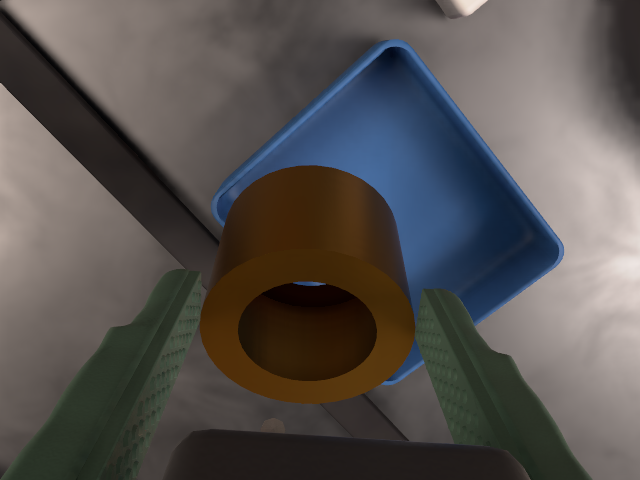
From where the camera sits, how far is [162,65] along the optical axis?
0.27m

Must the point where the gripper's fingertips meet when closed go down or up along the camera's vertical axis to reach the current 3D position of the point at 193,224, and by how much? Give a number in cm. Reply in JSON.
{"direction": "up", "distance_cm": 2.8}

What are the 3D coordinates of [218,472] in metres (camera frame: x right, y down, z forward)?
(-0.008, 0.018, 0.043)

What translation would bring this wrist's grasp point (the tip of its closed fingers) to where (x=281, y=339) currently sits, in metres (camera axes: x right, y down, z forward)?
(-0.012, 0.020, 0.047)

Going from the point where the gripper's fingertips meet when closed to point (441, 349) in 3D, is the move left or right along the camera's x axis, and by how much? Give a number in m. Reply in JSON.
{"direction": "right", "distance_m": 0.034}

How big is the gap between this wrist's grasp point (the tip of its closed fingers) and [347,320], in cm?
5.7

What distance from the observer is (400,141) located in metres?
0.28

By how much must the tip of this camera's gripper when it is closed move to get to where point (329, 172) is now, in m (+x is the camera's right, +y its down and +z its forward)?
(0.006, -0.043, 0.023)

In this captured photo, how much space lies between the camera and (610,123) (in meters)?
0.28

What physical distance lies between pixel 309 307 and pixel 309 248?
0.276 feet

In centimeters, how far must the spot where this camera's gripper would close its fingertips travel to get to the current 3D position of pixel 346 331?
5.4

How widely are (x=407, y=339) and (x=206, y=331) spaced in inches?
2.51

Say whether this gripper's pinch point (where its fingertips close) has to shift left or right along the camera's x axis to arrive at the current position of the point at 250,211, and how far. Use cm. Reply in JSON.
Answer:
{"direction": "left", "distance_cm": 2.0}

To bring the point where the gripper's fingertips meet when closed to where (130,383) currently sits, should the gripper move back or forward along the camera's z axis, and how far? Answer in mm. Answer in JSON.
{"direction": "back", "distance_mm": 61}

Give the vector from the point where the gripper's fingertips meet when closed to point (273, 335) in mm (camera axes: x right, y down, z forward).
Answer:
(-15, 18, 47)

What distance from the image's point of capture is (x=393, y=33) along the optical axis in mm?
268

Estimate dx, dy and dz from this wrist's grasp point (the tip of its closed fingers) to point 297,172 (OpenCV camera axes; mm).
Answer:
(-5, -43, 22)

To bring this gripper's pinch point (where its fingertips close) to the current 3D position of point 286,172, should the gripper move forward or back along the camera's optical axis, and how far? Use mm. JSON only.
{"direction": "forward", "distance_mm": 24}

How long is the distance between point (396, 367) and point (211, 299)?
0.214ft

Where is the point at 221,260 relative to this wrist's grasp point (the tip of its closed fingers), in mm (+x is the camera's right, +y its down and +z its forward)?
(-28, -13, 3)
